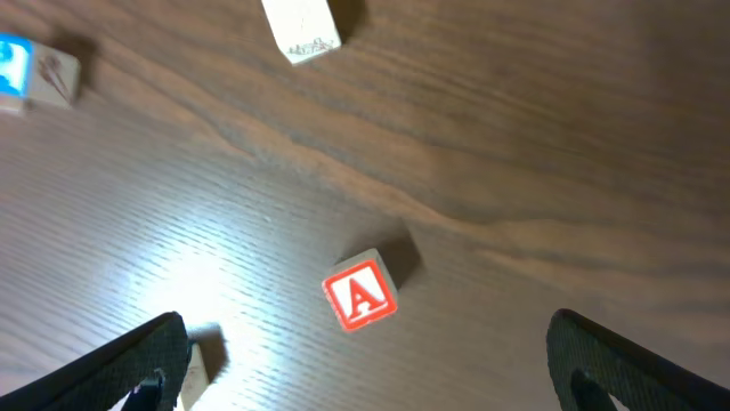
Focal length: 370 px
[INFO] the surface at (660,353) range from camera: 0.210 m
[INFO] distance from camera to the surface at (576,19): 0.201 m
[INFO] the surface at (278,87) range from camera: 0.215 m
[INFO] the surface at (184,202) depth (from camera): 0.224 m
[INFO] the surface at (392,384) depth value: 0.223 m
